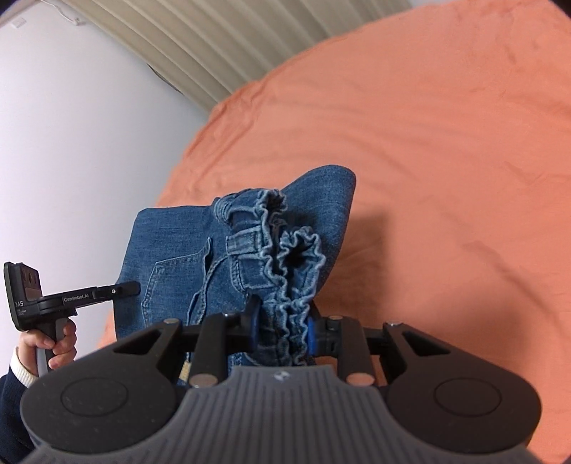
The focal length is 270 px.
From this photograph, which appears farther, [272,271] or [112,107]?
[112,107]

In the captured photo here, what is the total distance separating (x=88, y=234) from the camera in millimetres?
917

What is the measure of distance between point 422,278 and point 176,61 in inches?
66.26

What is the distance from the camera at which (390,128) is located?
31.6 cm

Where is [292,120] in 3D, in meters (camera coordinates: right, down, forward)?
(0.007, -0.240, 0.490)

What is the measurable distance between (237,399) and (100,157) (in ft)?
4.379

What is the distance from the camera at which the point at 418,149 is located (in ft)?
0.895

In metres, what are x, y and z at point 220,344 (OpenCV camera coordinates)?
(-0.021, 0.031, 0.074)

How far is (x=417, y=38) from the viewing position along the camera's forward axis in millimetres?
370

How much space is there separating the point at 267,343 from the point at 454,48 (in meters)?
0.514

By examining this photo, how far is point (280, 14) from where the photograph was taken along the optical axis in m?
0.921

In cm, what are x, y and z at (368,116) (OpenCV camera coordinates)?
(12.0, -18.8, 35.6)

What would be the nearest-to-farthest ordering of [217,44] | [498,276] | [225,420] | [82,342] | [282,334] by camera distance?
[225,420]
[282,334]
[498,276]
[82,342]
[217,44]

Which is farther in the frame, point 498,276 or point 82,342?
point 82,342

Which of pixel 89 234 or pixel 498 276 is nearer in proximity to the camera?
pixel 498 276

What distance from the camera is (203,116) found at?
4.982 ft

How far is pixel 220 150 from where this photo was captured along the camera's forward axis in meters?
0.645

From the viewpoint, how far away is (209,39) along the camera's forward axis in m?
1.094

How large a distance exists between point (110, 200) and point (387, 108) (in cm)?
117.2

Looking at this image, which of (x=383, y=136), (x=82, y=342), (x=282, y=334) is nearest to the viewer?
(x=282, y=334)

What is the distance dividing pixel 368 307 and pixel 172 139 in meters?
1.455

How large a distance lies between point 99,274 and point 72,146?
0.600 m

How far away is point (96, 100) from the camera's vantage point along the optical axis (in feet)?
3.079
